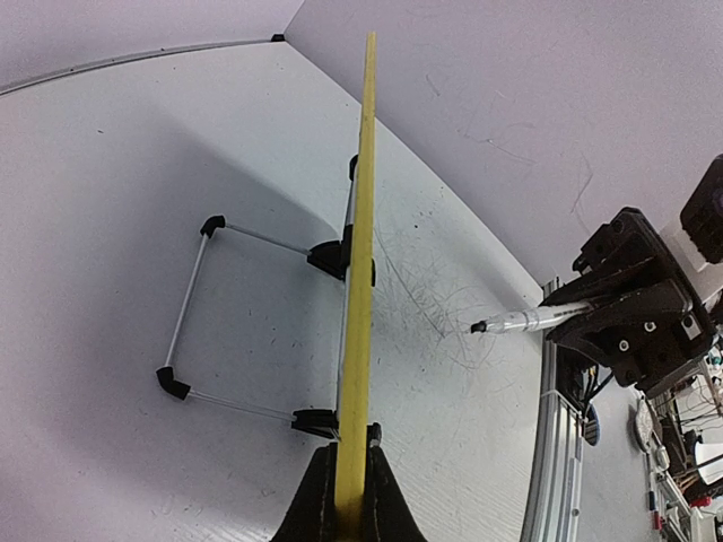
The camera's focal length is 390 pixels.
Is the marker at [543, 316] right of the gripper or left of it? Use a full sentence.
With the gripper as reference, the marker at [543, 316] sits to the right.
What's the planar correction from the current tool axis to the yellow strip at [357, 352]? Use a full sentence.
The alignment correction needed for the yellow strip at [357, 352] in the end effector's frame is 1 millimetre right and 30 millimetres up.
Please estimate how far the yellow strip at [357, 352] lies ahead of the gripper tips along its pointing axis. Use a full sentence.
The remaining forward travel before the fingers are even with the yellow strip at [357, 352] is 1 centimetre.
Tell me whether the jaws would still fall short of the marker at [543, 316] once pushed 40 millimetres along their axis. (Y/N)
Y.
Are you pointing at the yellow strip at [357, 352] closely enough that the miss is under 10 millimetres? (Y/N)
N.
